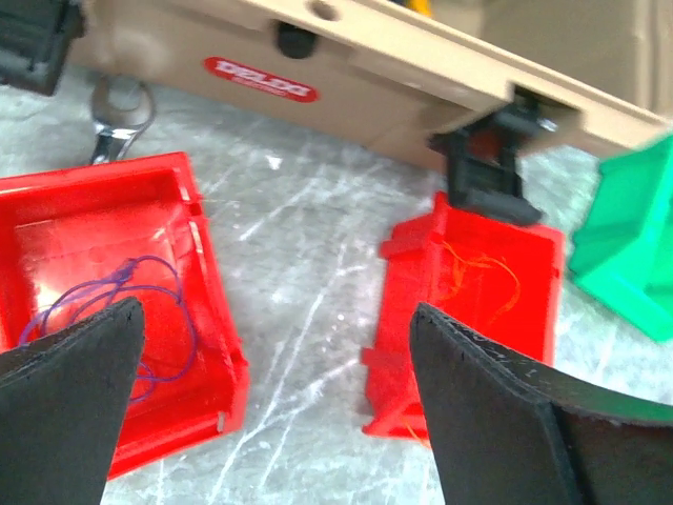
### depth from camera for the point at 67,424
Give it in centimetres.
Approximately 9.3 cm.

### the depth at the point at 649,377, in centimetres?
Its depth is about 50.3 cm.

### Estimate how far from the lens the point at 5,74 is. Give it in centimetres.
Depth: 16.7 cm.

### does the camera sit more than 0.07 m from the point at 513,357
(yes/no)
yes

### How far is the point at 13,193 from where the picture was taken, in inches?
8.3 in, roughly.

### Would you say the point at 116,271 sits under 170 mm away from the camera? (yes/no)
no

